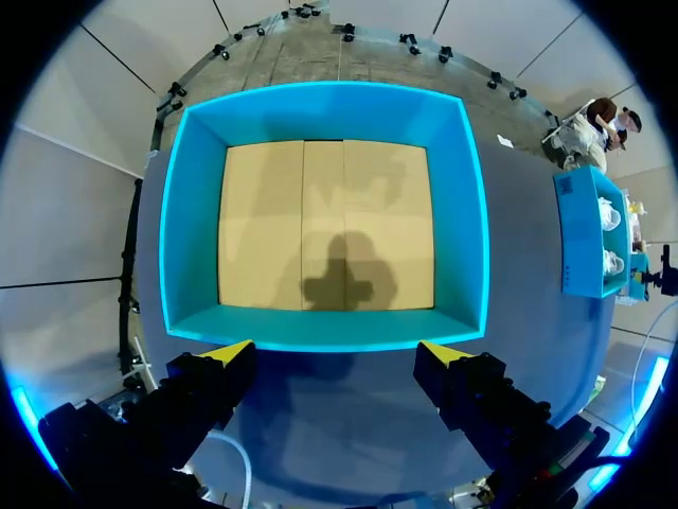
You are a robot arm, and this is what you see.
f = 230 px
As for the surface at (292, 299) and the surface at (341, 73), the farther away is the surface at (341, 73).
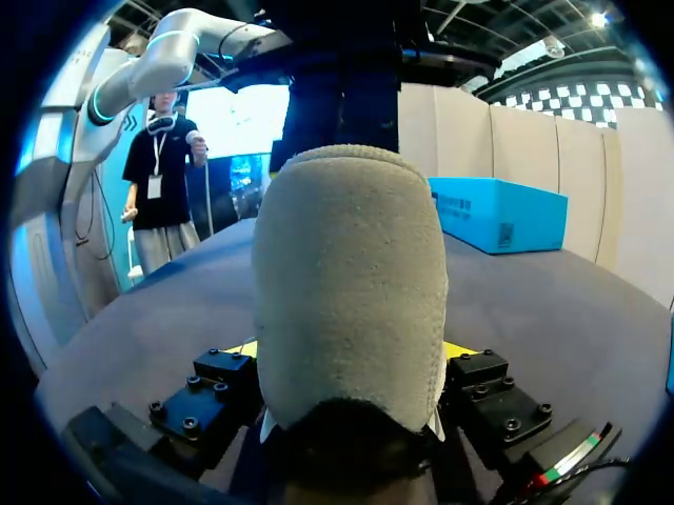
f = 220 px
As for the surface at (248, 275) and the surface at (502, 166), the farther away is the surface at (502, 166).
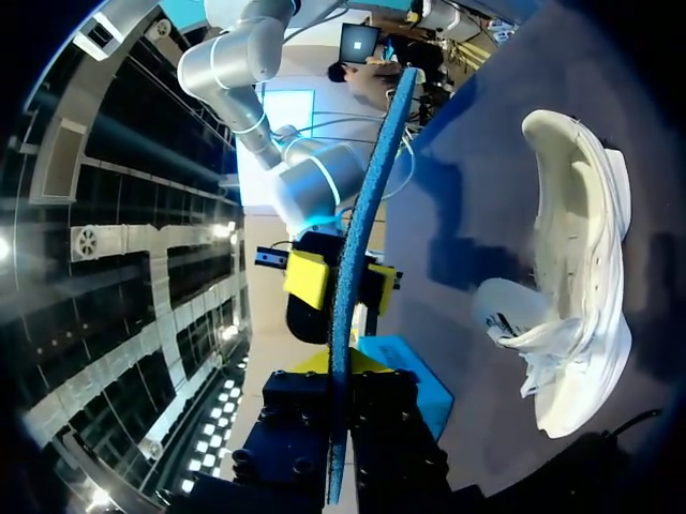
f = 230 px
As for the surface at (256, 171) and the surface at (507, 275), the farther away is the surface at (256, 171).
